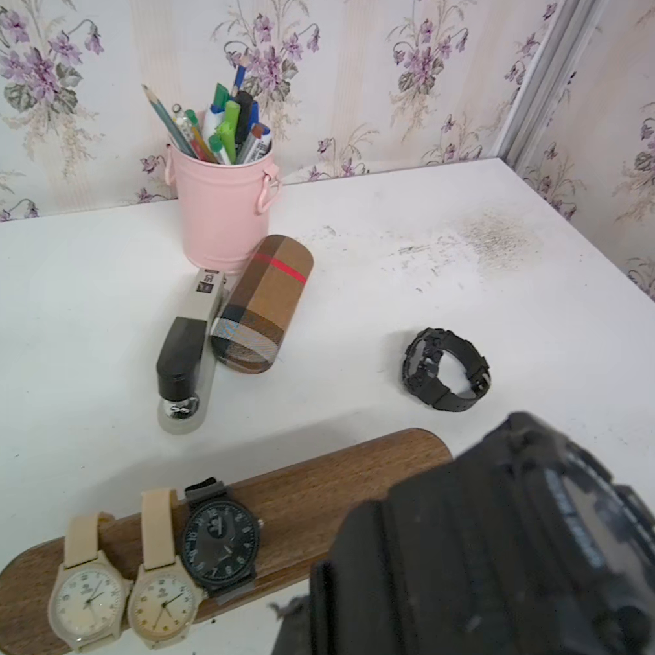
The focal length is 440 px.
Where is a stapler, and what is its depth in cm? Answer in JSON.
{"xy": [188, 360], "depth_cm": 32.2}
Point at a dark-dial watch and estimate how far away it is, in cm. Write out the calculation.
Location: (223, 528)
Edges: (182, 538), (259, 542)
Size in the image = sqrt((259 - 182)**2 + (542 - 538)**2) = 77 px
Actual size ~ 3.8 cm
Depth = focal length * actual size / size in the image = 440 * 3.8 / 77 = 21.7 cm
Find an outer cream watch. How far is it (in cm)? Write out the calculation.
Location: (89, 590)
Edges: (57, 575), (128, 590)
Size in the image = sqrt((128 - 57)**2 + (590 - 575)**2) = 73 px
Actual size ~ 3.2 cm
Depth = focal length * actual size / size in the image = 440 * 3.2 / 73 = 19.3 cm
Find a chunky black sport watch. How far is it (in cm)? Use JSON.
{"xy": [435, 339], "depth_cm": 38.2}
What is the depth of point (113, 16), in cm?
41.2
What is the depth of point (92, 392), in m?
0.361
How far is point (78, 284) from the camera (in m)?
0.424
